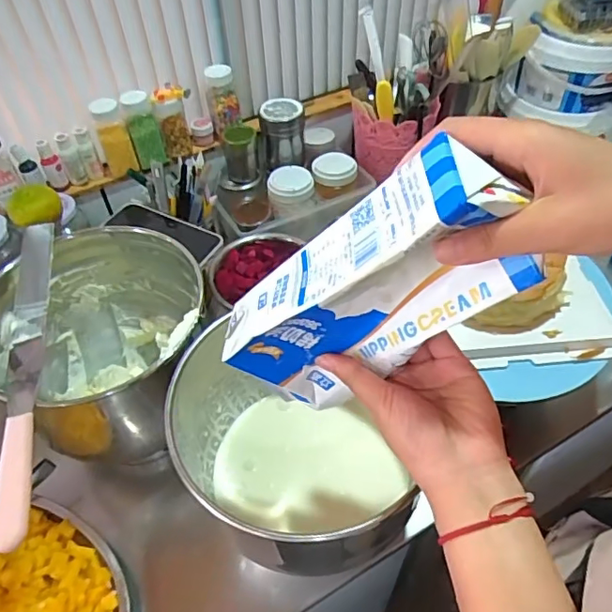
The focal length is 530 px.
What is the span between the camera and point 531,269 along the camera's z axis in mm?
292

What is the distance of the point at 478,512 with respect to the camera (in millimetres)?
319

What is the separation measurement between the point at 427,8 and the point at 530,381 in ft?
2.24

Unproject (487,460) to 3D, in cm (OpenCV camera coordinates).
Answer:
(11.3, 9.6, 33.2)

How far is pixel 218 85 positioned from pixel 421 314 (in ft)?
1.94

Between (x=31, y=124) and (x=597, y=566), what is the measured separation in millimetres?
780

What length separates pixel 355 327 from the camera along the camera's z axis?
0.36 metres

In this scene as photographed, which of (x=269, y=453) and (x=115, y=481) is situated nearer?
(x=269, y=453)

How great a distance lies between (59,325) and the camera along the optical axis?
65.9cm

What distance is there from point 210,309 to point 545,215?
511 millimetres

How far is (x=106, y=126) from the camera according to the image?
2.442 feet

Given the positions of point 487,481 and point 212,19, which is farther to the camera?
point 212,19

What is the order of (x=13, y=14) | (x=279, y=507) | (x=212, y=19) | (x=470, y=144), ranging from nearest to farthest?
(x=470, y=144), (x=279, y=507), (x=13, y=14), (x=212, y=19)

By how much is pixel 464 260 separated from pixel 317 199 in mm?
575

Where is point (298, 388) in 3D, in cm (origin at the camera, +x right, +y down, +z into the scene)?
(-0.6, 6.1, 39.7)

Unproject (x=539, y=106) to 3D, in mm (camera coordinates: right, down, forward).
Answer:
(397, -339, 911)

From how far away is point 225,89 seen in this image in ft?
2.64

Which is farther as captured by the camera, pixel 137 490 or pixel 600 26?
pixel 600 26

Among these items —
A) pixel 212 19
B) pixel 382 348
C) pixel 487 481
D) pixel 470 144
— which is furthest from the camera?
pixel 212 19

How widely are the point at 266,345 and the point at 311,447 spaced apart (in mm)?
245

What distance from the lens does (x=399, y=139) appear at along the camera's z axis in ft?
2.69

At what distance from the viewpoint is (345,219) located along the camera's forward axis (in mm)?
334

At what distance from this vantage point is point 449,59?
0.87m
